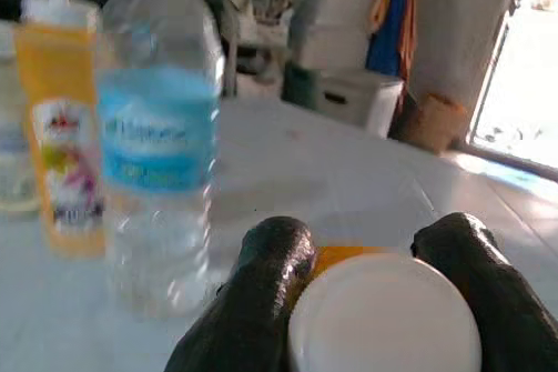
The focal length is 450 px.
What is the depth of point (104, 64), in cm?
21.1
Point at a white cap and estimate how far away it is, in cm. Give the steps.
Location: (387, 355)
Endpoints: (291, 360), (479, 345)
Size in pixels = sqrt((479 - 291)^2 + (360 - 345)^2) = 189 px
Physical size: about 2.7 cm
Depth = focal length * physical size / size in pixels = 450 * 2.7 / 189 = 6.4 cm
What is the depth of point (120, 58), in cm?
20.7
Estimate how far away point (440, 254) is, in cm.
8.3
